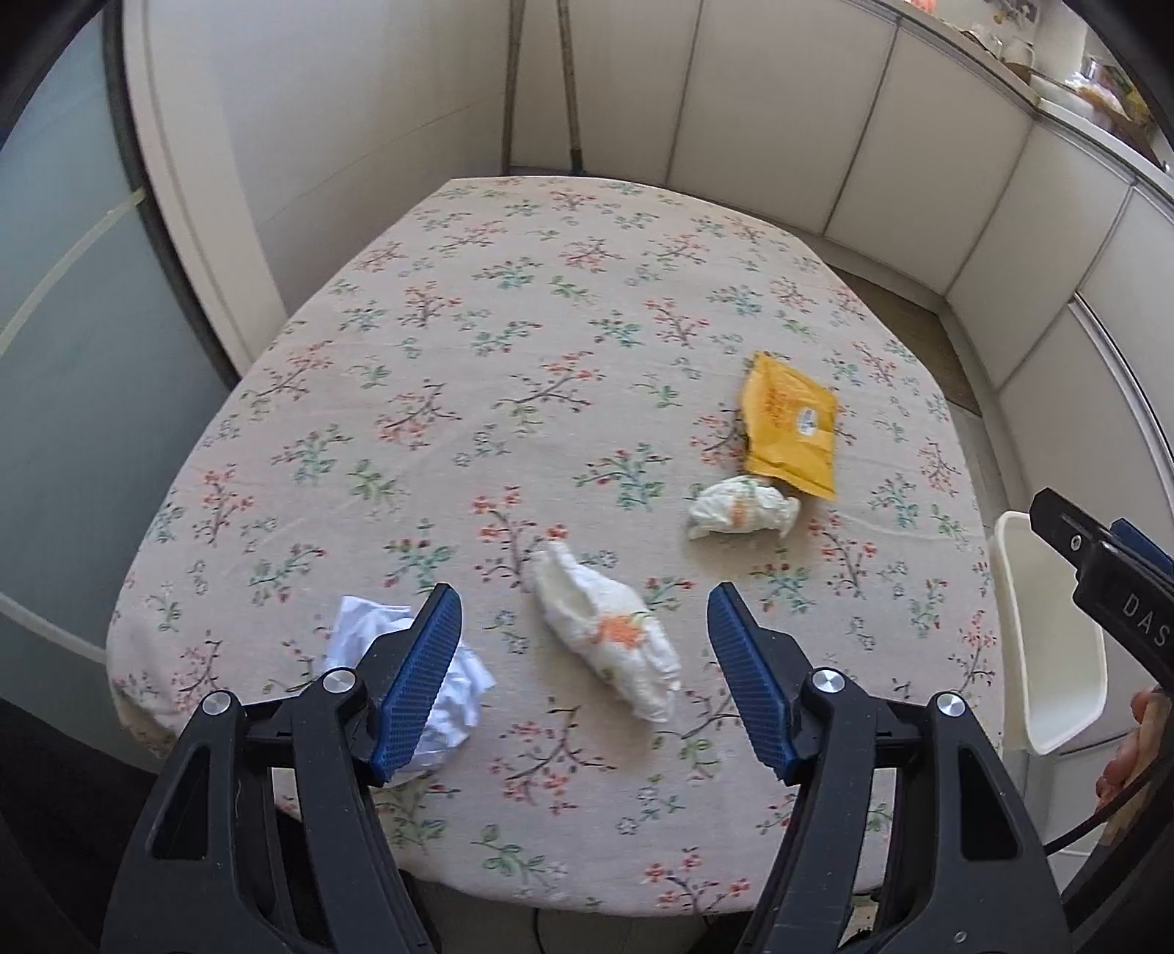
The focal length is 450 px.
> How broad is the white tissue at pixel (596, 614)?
3.7 cm
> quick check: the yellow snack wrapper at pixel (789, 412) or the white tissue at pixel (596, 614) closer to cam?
The white tissue
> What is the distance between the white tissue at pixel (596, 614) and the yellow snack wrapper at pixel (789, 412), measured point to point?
19.1 cm
